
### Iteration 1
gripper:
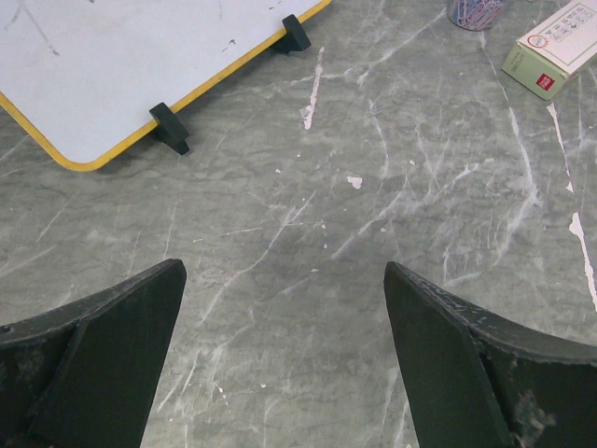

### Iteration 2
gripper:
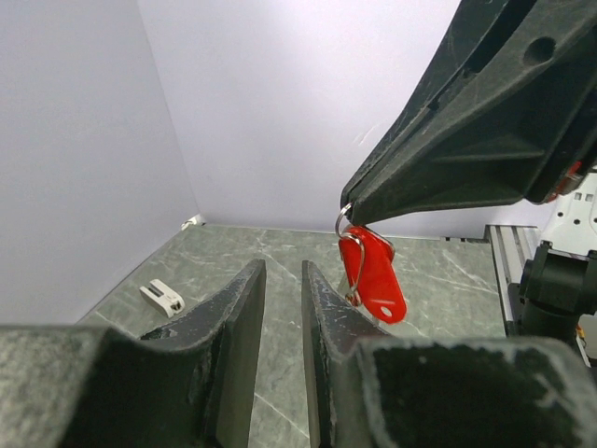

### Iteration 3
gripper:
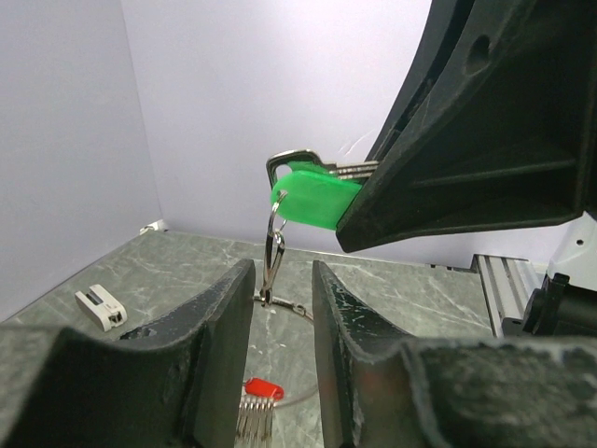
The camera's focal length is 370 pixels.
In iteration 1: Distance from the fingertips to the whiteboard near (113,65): 22.7 cm.
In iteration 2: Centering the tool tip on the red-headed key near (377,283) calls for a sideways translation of 3.1 cm right.
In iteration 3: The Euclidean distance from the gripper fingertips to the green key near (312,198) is 3.4 cm.
